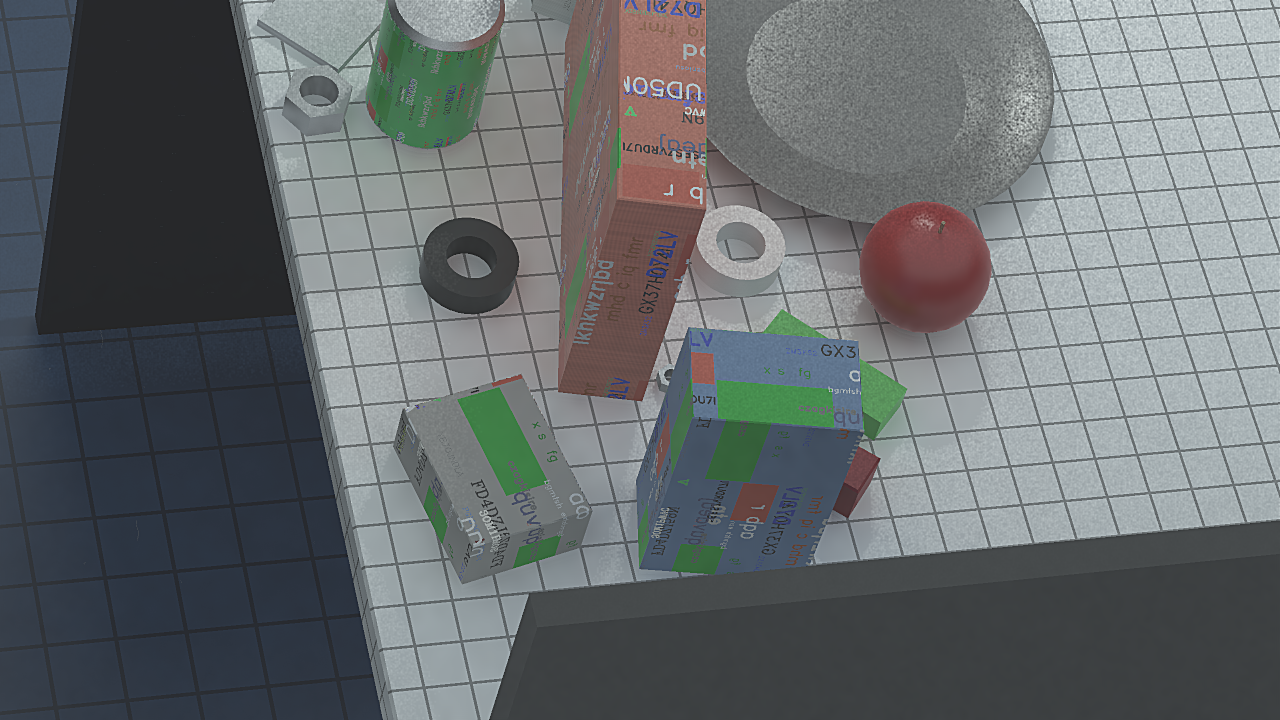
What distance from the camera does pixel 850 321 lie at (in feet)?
9.473

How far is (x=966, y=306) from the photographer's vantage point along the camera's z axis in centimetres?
285.2

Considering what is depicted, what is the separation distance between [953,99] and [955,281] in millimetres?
203

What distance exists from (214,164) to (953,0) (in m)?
0.868

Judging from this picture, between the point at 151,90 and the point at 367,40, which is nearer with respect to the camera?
the point at 367,40

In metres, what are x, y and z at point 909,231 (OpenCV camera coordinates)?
(0.168, -0.080, 2.842)

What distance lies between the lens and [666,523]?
8.895 ft

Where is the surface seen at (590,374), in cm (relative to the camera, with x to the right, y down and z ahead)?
(-3.0, 0.9, 279.8)

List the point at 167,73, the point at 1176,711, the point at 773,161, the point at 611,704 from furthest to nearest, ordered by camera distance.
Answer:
the point at 167,73
the point at 773,161
the point at 1176,711
the point at 611,704

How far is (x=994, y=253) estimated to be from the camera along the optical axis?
2.939m

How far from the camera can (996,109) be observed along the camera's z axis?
9.819 feet

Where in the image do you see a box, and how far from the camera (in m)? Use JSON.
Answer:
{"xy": [628, 185], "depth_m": 2.655}

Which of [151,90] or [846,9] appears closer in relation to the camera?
[846,9]

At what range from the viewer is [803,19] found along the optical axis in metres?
3.013

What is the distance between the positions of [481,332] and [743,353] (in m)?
0.241

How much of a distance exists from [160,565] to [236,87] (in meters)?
0.412

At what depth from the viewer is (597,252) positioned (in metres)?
2.706

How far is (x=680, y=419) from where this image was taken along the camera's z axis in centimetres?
265.5
